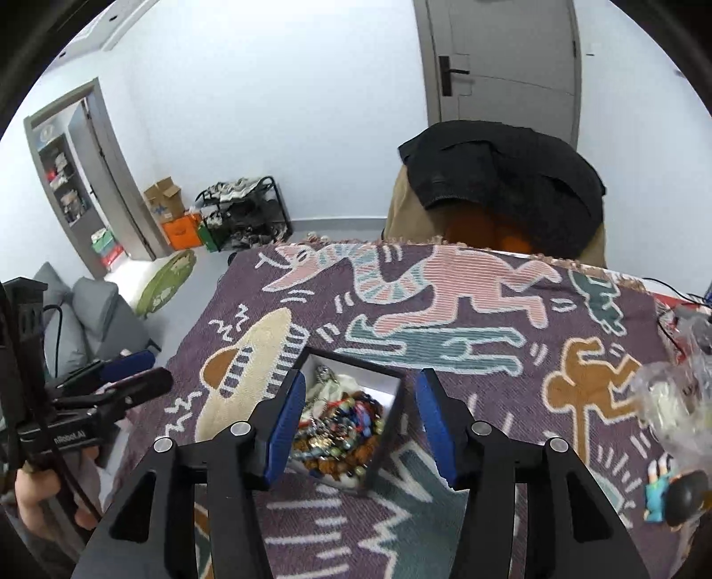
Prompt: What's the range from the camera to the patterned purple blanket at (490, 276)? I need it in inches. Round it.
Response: The camera is 14 in from the patterned purple blanket at (490, 276).

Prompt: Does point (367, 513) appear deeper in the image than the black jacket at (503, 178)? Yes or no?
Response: No.

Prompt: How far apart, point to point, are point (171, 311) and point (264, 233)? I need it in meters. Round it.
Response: About 0.90 m, straight-line.

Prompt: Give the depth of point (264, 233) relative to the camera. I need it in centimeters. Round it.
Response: 180 cm from the camera.

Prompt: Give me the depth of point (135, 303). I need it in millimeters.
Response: It's 1816 mm away.

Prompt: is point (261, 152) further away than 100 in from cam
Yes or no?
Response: No.

